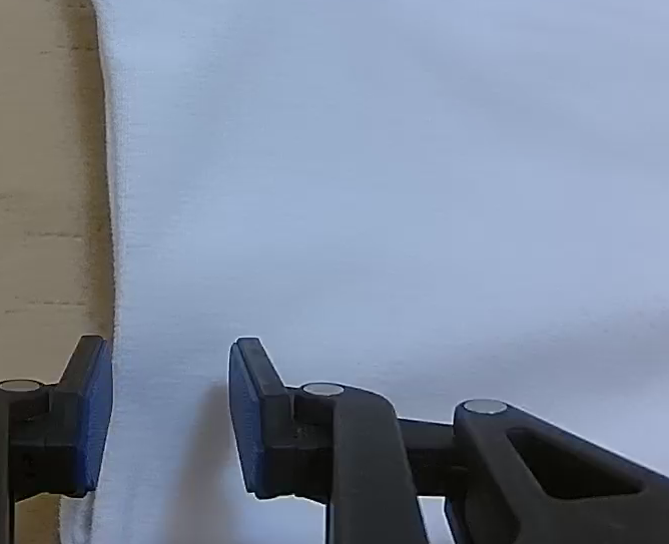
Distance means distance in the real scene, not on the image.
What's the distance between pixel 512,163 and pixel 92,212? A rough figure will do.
14cm
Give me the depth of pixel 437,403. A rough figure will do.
20cm
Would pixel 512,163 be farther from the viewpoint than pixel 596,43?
nope
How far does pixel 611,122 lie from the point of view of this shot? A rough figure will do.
26cm
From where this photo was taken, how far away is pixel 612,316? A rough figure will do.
23cm
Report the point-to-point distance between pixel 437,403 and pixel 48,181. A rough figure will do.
14cm
